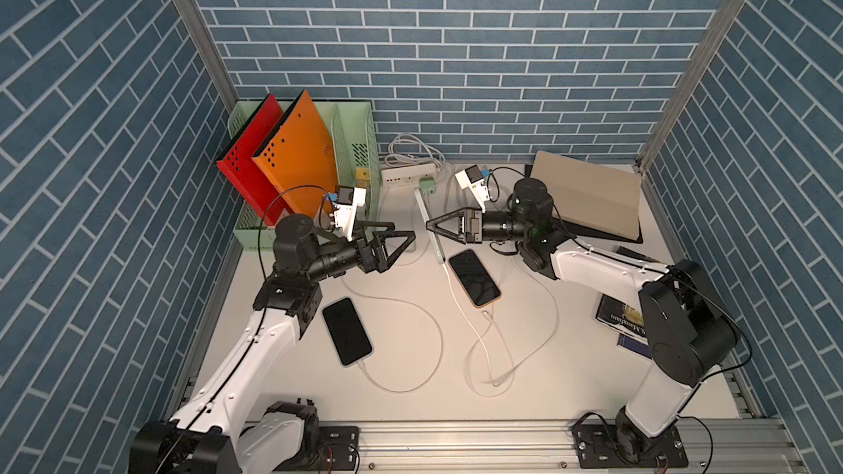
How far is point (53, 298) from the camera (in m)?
0.59
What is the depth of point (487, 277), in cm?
97.4
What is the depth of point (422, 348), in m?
0.85
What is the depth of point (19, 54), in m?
0.54
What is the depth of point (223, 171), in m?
0.83
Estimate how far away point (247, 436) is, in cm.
55.7
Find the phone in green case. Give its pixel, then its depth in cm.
(347, 334), 87.1 cm
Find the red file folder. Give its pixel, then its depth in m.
(237, 165), 0.843 m
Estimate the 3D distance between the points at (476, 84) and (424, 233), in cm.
50.2
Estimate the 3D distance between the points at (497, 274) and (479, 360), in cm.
21.1
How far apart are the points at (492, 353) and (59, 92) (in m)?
0.88
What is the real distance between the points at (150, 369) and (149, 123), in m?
0.48
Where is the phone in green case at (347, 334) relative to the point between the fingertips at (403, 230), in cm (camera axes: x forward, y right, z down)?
13.4, -13.3, 23.7
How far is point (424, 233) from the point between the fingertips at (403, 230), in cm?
3.9
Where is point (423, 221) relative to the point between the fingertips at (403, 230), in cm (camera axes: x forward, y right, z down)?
-0.1, 3.7, -1.6
